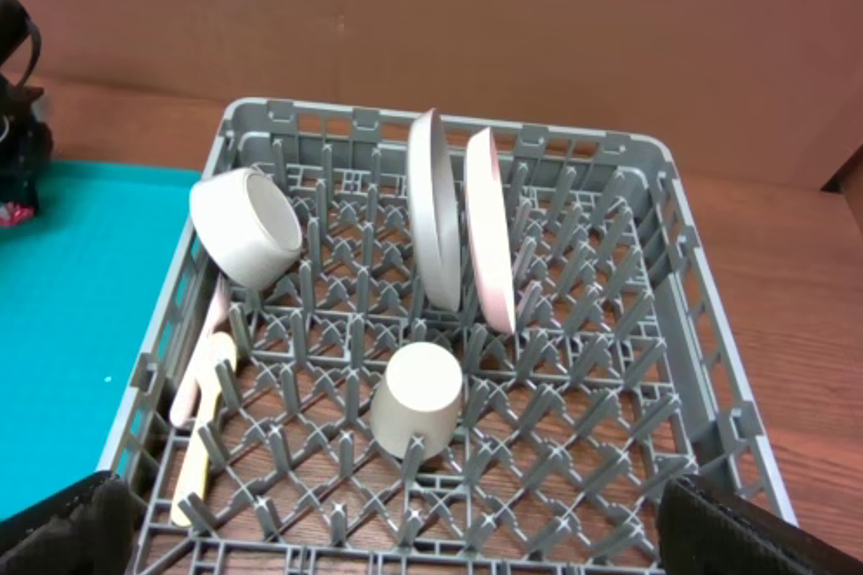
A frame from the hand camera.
How far are you from the white plate at (431, 197)? Measure from the fingertips. (in cm) No need to be exact. Format: JSON
=> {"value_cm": 35}
